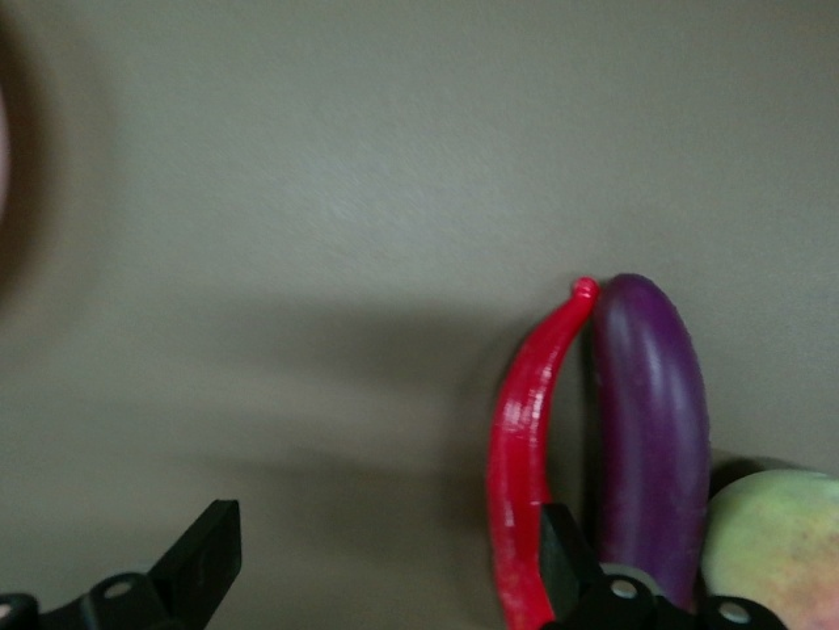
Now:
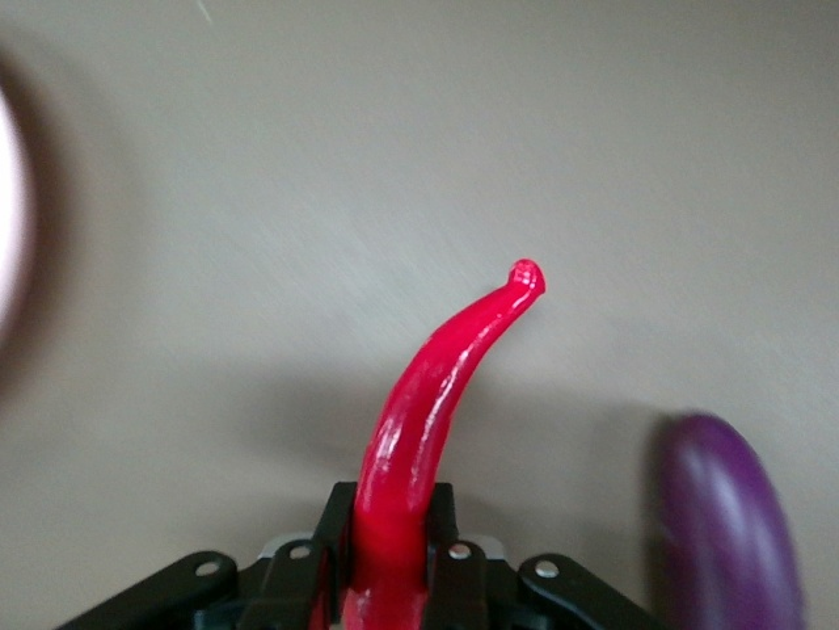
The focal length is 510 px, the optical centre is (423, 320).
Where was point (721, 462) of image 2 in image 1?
[643, 315]
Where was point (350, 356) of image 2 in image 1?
[320, 244]
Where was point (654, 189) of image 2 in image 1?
[591, 74]
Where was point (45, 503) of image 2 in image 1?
[67, 385]
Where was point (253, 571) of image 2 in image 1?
on the gripper
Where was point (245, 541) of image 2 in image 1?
[242, 408]
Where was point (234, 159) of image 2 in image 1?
[196, 64]
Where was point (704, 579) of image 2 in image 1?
[625, 410]
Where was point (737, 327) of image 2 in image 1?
[666, 201]
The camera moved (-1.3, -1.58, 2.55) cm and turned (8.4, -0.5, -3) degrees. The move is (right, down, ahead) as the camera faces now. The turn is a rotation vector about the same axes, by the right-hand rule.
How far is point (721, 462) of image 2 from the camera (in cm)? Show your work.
In image 1: (643, 315)
Lens distortion: small
Corrected for the turn = (643, 315) rotated by (-8.4, 0.5, 3) degrees = (649, 402)
Parallax in x = 649 - 721 = -72 px
Pixels from centre = 649 - 423 = 226 px
Depth = (focal length · move right - pixels from centre · move ahead) / parallax = (510 · (-1.3) - 226 · 2.55) / (-72) = (-663 - 576.3) / (-72) = -1239.3 / (-72) = 17.2 cm
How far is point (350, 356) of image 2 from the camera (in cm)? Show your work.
In image 1: (320, 244)
Lens distortion: small
Corrected for the turn = (320, 244) rotated by (-8.4, 0.5, 3) degrees = (328, 314)
Parallax in y = 314 - 356 = -42 px
Pixels from centre = 314 - 320 = -6 px
Depth = (focal length · move down - pixels from centre · move ahead) / parallax = (510 · (-1.58) - (-6) · 2.55) / (-42) = (-805.8 - (-15.3)) / (-42) = -790.5 / (-42) = 18.8 cm
